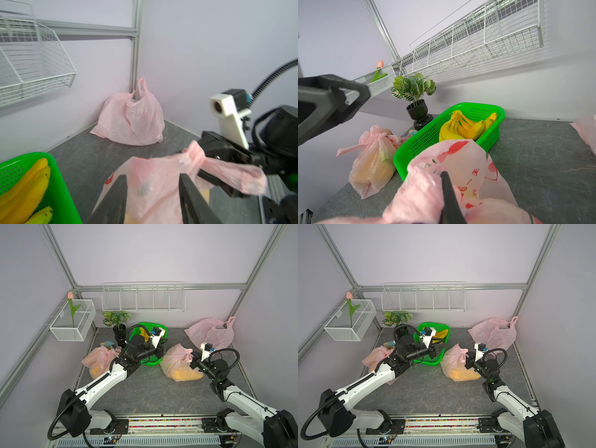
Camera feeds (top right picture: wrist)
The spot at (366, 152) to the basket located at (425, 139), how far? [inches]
9 inches

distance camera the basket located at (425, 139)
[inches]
20 inches

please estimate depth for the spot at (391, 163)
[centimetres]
46 centimetres

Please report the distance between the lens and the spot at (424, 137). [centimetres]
51 centimetres

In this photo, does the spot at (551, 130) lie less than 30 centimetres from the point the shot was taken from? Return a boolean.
False

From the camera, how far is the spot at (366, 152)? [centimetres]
44 centimetres

